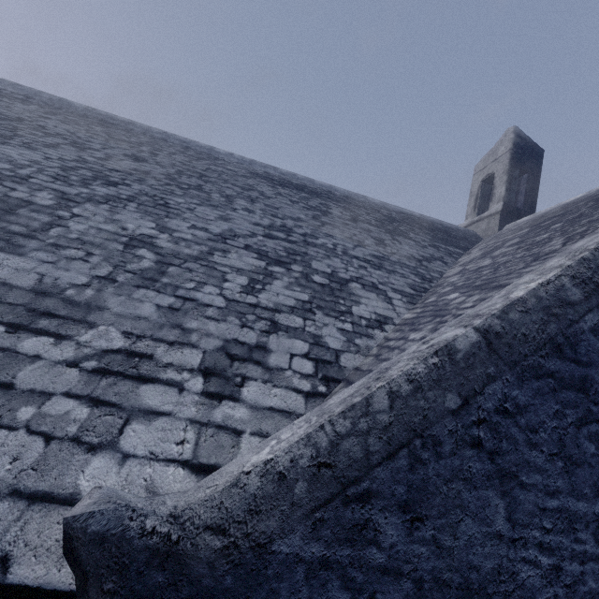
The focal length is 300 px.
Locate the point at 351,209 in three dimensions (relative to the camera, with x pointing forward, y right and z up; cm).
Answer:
(787, 137, 237)

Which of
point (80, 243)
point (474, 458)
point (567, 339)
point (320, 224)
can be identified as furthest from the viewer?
point (320, 224)

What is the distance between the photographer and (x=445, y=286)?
483 centimetres

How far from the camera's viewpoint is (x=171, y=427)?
2.24 metres

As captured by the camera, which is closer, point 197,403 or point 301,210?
point 197,403

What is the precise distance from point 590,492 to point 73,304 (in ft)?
14.0

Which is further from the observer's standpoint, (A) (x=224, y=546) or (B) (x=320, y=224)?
(B) (x=320, y=224)

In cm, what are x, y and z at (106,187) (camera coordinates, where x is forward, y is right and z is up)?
(481, -310, 180)

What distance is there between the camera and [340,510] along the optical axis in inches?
60.9

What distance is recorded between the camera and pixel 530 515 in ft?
5.85

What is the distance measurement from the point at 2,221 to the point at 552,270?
5.49 m

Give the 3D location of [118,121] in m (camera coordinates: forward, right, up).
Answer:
(8.19, -4.95, 4.87)

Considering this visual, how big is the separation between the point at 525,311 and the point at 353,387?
1.25 m

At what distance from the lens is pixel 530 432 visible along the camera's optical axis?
72.3 inches

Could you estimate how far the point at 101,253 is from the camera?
3.54 metres

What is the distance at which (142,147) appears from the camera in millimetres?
7199

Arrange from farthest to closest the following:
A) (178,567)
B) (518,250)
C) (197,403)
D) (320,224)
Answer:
(320,224), (518,250), (197,403), (178,567)

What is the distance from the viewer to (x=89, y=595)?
131 cm

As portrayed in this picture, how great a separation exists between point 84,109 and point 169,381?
9374mm

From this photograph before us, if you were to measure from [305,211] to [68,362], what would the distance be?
5304mm

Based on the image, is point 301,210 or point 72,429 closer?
point 72,429

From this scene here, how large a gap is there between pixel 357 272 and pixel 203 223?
2.66 metres

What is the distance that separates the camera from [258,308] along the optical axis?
3.59m
